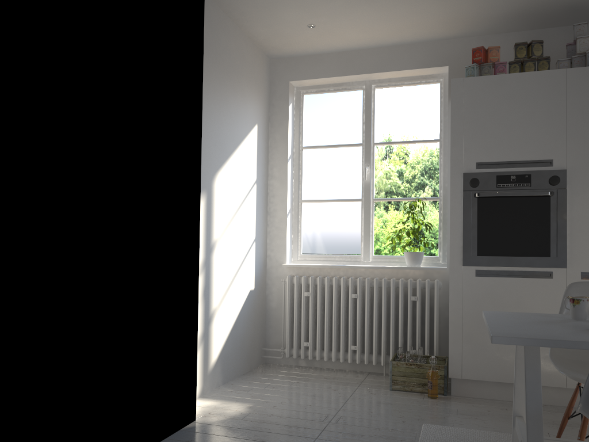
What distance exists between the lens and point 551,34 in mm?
3670

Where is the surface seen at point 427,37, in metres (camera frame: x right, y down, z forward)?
(1.00, -1.54, 3.86)

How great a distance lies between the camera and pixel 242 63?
3.81m

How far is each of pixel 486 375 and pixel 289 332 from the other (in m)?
1.51

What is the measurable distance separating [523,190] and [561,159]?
11.4 inches

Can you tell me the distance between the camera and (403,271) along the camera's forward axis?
13.0 feet

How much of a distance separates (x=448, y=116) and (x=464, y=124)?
559 mm

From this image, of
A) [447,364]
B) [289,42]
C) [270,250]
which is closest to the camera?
[447,364]

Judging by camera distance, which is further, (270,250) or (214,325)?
(270,250)

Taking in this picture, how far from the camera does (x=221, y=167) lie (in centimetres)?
350

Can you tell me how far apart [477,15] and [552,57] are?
65 centimetres

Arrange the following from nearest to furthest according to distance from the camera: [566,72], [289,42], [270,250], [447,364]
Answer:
[566,72] → [447,364] → [289,42] → [270,250]

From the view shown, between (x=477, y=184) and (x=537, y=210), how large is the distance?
40 centimetres

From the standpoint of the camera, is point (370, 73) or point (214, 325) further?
point (370, 73)

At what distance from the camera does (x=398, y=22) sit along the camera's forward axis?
11.9ft

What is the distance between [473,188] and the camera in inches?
130

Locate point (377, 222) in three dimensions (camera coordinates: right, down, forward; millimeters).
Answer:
(1980, -444, 12224)

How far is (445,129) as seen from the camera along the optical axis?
4.03 m

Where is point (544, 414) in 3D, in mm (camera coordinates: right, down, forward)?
(1468, 1016, 2994)

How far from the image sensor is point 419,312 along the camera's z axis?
3.76 m

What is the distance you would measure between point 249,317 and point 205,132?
1.50m

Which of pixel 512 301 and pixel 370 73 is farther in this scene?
pixel 370 73

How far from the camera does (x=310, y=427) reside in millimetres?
2701
